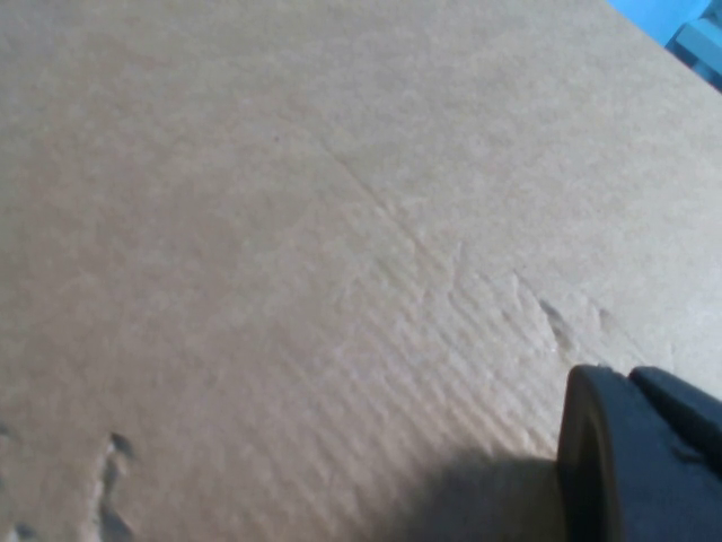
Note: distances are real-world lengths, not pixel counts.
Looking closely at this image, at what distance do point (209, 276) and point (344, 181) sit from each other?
0.043 m

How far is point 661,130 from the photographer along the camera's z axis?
0.715 feet

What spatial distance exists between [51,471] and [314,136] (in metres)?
0.094

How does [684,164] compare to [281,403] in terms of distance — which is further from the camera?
[684,164]

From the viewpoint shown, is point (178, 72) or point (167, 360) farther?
point (178, 72)

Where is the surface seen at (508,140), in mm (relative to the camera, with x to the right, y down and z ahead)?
(39, -37, 187)

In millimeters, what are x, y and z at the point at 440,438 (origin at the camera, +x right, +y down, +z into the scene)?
(14, 28, 122)

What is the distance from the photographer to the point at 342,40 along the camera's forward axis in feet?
0.625

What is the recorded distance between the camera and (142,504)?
9.9cm

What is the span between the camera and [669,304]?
167 millimetres

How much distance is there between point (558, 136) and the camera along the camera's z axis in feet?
0.647

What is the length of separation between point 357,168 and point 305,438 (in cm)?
7.0

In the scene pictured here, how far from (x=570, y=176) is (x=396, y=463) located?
10.5 cm

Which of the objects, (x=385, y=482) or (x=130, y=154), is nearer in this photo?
(x=385, y=482)

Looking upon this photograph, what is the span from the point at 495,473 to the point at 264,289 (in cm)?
5.3

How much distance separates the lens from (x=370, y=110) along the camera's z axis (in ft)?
0.574

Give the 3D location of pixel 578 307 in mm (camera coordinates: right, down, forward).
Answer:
(49, 7, 156)

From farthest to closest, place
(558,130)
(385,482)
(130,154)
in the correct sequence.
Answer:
(558,130), (130,154), (385,482)

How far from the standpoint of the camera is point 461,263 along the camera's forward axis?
152mm

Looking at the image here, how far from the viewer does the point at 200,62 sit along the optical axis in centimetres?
16.4

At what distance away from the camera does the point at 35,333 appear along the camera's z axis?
10.9 centimetres

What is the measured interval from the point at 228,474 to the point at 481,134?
11.7 cm

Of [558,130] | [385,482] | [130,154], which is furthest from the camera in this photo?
[558,130]
